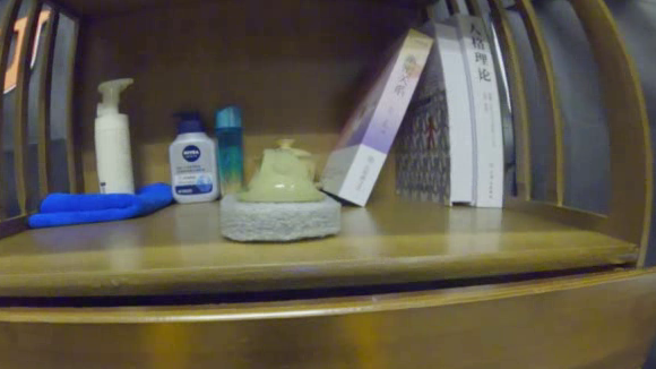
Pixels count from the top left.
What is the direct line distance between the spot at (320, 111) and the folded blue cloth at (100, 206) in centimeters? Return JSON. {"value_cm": 32.2}
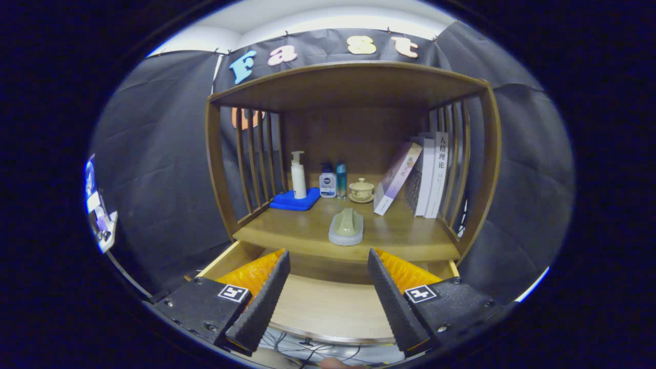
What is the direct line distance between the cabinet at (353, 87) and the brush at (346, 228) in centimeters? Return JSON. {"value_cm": 34.7}
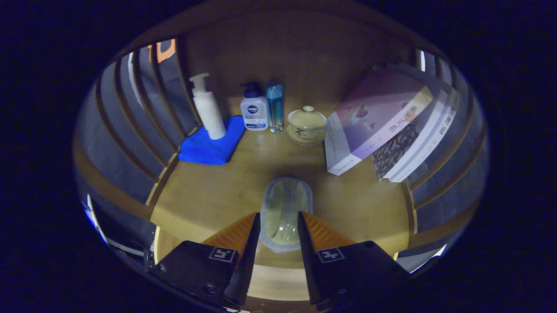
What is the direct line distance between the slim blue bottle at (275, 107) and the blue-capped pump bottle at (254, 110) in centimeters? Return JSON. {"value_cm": 4.6}
